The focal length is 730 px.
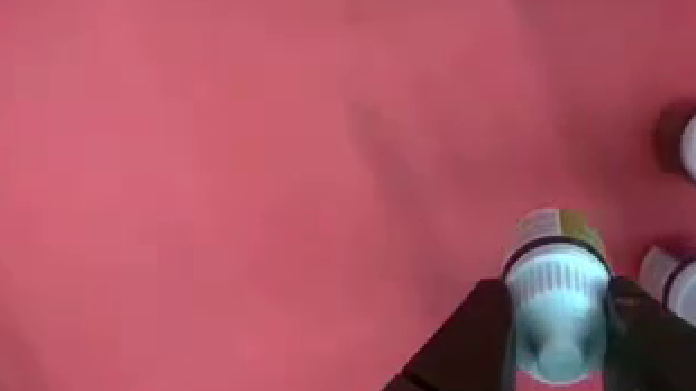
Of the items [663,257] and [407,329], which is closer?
[663,257]

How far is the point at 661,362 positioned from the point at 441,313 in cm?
10.5

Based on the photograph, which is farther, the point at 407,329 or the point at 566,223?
the point at 407,329

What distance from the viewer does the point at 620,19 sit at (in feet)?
0.515

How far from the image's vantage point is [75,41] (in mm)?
179

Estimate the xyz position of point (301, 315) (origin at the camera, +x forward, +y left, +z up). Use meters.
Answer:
(0.182, 0.010, -0.029)

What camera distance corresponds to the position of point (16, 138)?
184 mm

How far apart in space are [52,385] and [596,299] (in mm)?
143

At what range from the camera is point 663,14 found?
0.155m

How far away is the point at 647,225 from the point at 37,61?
0.479ft

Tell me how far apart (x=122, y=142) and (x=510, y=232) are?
0.093 meters

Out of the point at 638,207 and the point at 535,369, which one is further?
the point at 638,207

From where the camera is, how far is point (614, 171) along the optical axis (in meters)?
0.164

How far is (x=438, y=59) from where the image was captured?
16.6 cm

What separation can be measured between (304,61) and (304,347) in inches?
2.69

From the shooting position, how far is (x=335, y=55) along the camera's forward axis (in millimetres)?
169

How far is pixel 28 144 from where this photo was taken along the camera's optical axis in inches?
7.24

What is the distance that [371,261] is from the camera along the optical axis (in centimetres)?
17.7

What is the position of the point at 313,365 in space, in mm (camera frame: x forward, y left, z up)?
(183, 8, -41)

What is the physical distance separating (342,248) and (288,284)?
1.6cm

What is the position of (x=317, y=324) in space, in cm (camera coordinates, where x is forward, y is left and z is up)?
(18.1, 0.6, -3.1)

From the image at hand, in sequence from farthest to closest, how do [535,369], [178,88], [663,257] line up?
[178,88]
[663,257]
[535,369]

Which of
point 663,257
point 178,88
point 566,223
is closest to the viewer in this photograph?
point 566,223
